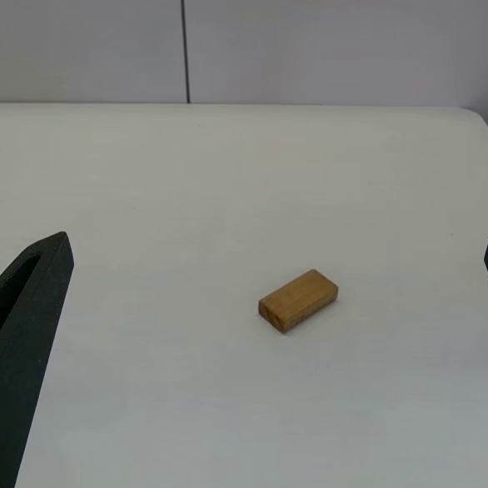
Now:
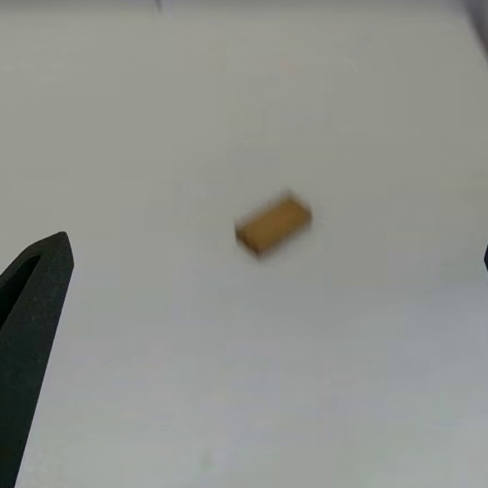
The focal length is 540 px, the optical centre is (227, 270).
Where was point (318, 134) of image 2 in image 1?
[342, 217]
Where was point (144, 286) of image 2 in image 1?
[161, 355]
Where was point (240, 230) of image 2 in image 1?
[262, 303]
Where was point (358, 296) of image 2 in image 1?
[388, 372]
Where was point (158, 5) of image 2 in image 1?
[188, 102]
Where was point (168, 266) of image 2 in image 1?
[188, 336]
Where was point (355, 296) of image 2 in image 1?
[384, 373]
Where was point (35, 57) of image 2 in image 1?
[71, 145]
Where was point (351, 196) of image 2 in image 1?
[376, 275]
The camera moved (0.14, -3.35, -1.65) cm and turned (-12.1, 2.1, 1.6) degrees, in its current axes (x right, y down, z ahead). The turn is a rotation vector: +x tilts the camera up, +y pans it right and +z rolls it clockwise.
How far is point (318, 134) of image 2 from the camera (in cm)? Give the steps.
In image 1: (342, 217)
Lens distortion: small
Without the rotation = (342, 217) rotated by (12.1, -2.1, -1.6) degrees = (323, 95)
Disparity in y = 95 − 134 = -39 px
Pixels from centre = 95 − 270 = -175 px
Depth = (focal length × move down − pixels from centre × move ahead) ÷ disparity = (540 × (-3.35) − (-175) × (-1.65)) ÷ (-39) = (-1809 − 288.75) ÷ (-39) = -2097.75 ÷ (-39) = 53.8 cm
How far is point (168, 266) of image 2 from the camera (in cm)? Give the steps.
In image 1: (188, 336)
Lens distortion: small
Without the rotation = (188, 336) rotated by (12.1, -2.1, -1.6) degrees = (168, 223)
Disparity in y = 223 − 266 = -43 px
Pixels from centre = 223 − 270 = -47 px
Depth = (focal length × move down − pixels from centre × move ahead) ÷ disparity = (540 × (-3.35) − (-47) × (-1.65)) ÷ (-43) = (-1809 − 77.55) ÷ (-43) = -1886.55 ÷ (-43) = 43.9 cm
